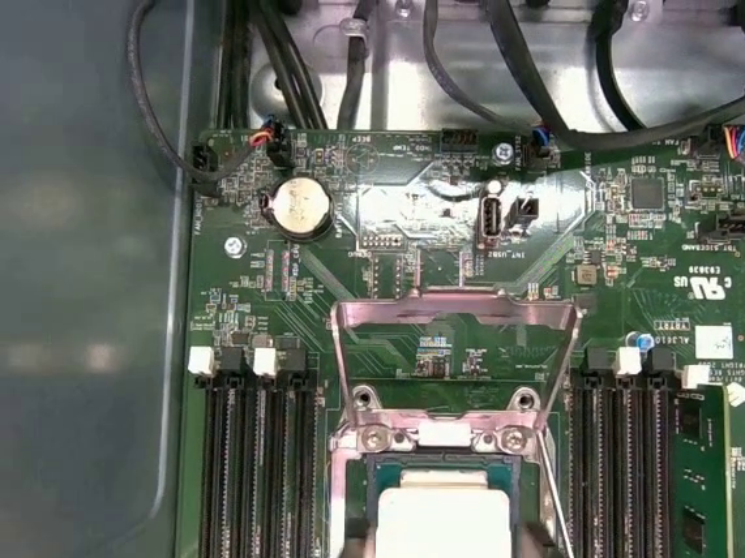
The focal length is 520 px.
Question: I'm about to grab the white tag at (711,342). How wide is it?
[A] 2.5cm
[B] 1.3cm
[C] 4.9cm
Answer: B

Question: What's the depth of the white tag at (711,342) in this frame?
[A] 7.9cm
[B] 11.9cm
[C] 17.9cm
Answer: C

